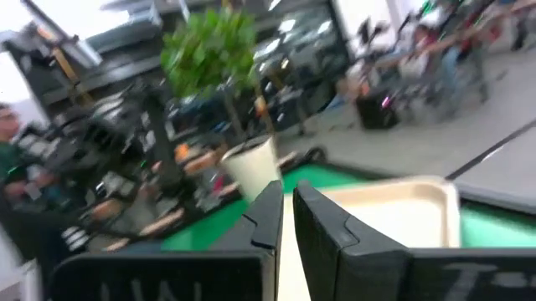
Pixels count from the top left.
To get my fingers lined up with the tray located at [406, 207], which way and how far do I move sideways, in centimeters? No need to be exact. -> Right 21 cm.
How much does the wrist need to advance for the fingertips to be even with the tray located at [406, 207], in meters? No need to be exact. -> 0.27 m.
